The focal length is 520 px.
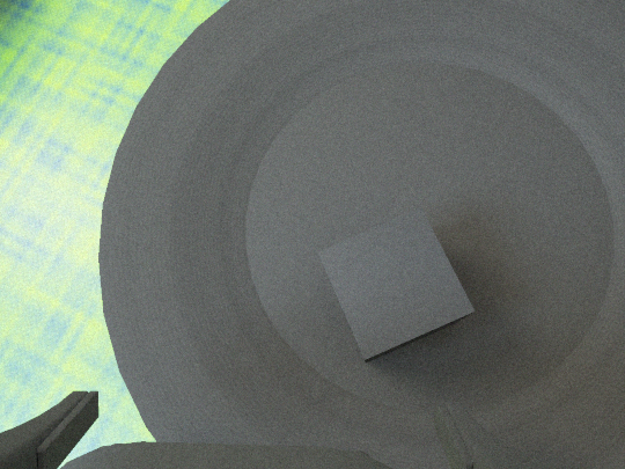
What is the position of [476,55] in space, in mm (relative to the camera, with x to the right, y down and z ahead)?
(57, -62, 179)

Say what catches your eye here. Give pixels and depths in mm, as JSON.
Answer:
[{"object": "plate", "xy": [514, 178], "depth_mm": 168}, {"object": "block", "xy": [395, 284], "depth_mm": 133}]

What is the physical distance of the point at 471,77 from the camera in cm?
17.9

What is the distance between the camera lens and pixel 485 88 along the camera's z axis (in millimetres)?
177

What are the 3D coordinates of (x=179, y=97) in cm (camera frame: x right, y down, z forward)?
(-4.5, -4.7, 17.7)

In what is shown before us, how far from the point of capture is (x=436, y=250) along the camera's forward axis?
0.441 feet

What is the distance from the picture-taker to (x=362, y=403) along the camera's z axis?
155mm

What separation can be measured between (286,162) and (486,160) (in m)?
0.067

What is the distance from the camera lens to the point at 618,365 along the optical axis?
147 mm

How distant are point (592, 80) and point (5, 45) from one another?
221mm

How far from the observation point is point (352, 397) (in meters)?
0.156

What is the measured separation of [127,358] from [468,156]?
0.405 ft

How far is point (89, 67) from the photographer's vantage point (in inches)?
7.96

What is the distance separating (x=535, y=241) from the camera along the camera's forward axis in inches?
6.38
